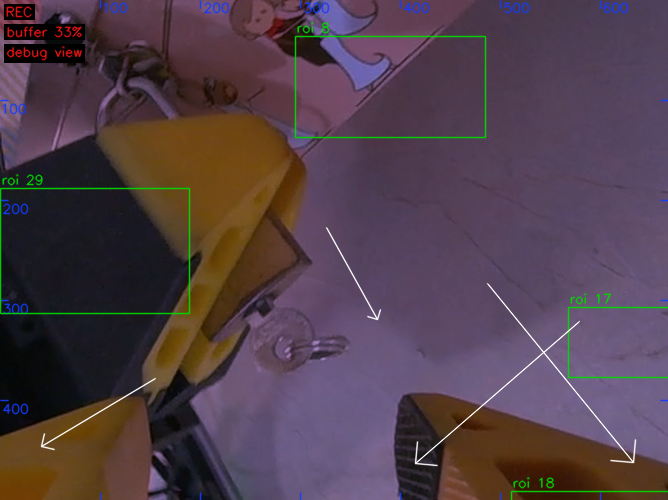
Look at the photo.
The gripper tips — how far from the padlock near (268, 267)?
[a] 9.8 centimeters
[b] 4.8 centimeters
b
